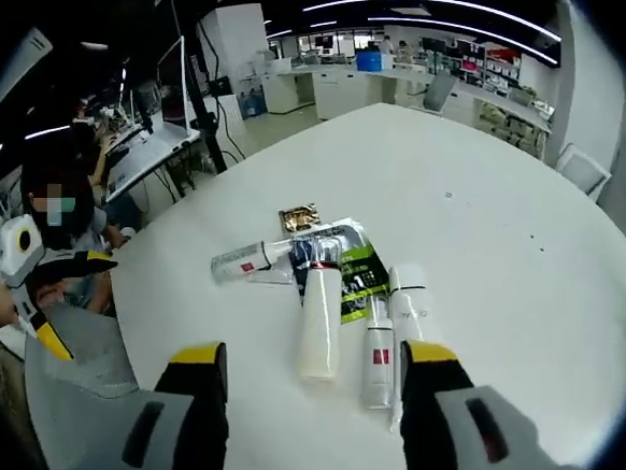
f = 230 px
the white bottle at (318,322) depth estimate = 208 millimetres
distance camera to the point at (259,161) = 552 millimetres
the point at (386,81) z-depth = 2164 millimetres
the point at (225,198) z-depth = 453 millimetres
closer one (the point at (281,427), the point at (356,87)) = The point at (281,427)
depth order the point at (363,292) vs the point at (406,140) - farther = The point at (406,140)
